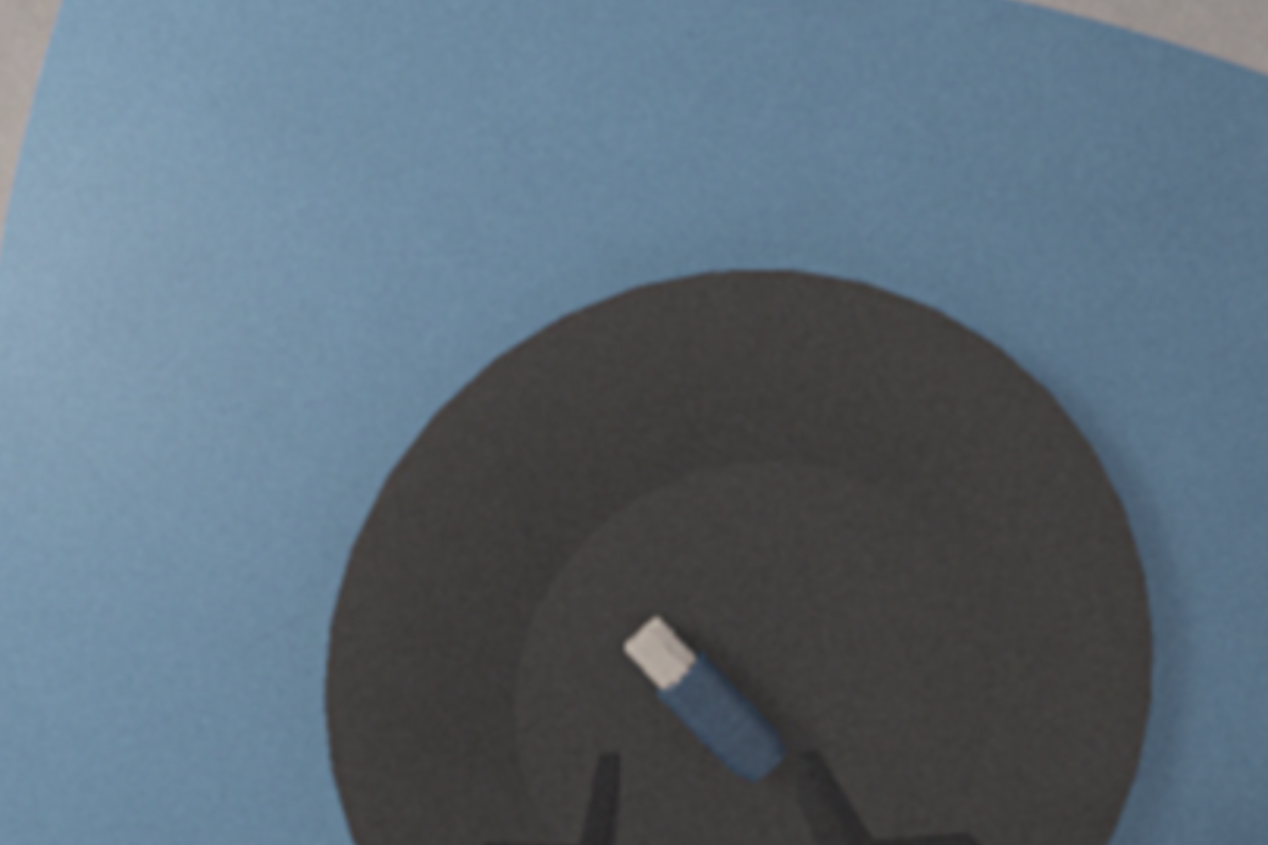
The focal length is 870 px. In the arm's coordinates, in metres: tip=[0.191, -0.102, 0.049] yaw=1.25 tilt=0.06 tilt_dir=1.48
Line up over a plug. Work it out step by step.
Plug: at (709, 702)
Spot straight below the gripper: (677, 691)
Gap right in the image ≈ 0.009 m
Gap up in the image ≈ -0.003 m
Image right, in the arm's axes = (cos(yaw), sin(yaw)) = (cos(1.25), sin(1.25)) = (0.315, 0.949)
Image up, in the arm's axes = (-sin(yaw), cos(yaw)) = (-0.949, 0.315)
Move = gap right × image right + gap up × image up = 0.009 × (0.315, 0.949) + (-0.003) × (-0.949, 0.315) = (0.006, 0.008) m
Target = tip + move = (0.191, -0.102) + (0.006, 0.008) = (0.197, -0.094) m
Length of the move = √(0.006² + 0.008²) = 0.010 m
Lined up to begin with (within 0.02 m)? 0.010 < 0.02, so yes
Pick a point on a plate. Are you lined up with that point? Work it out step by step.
Plate: at (806, 574)
Spot straight below the gripper: (677, 691)
Gap right in the image ≈ 0.037 m
Gap up in the image ≈ 0.029 m
Image right, in the arm's axes = (cos(yaw), sin(yaw)) = (cos(1.25), sin(1.25)) = (0.315, 0.949)
Image up, in the arm's axes = (-sin(yaw), cos(yaw)) = (-0.949, 0.315)
Move = gap right × image right + gap up × image up = 0.037 × (0.315, 0.949) + 0.029 × (-0.949, 0.315) = (-0.016, 0.044) m
Target = tip + move = (0.191, -0.102) + (-0.016, 0.044) = (0.175, -0.058) m
Length of the move = √((-0.016)² + 0.044²) = 0.047 m
Lined up (within 0.02 m)? 0.047 ≥ 0.02, so no
